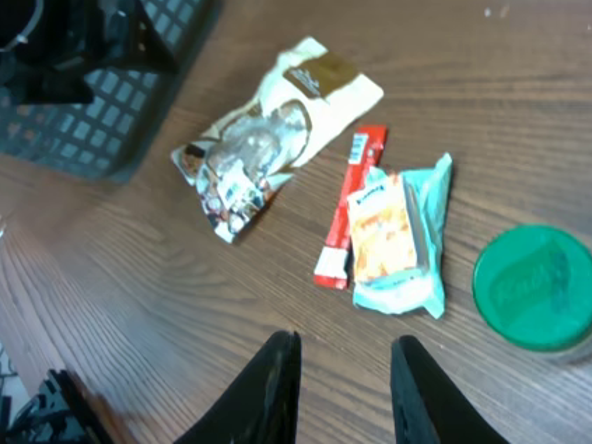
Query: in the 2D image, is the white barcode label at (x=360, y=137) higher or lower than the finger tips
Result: Higher.
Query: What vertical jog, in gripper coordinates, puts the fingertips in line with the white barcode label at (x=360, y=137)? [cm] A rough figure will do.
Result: Down 7 centimeters.
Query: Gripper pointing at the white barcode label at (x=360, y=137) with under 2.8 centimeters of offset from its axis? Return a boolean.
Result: False
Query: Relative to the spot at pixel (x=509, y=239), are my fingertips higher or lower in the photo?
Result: Lower.
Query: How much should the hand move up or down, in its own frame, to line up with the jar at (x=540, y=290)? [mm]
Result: Down 74 millimeters.
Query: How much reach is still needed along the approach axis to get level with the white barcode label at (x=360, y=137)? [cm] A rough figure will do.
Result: About 35 centimeters.
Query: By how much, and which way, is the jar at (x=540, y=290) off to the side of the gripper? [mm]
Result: Right 99 millimeters.
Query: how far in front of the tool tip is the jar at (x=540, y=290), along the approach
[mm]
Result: About 121 millimeters.
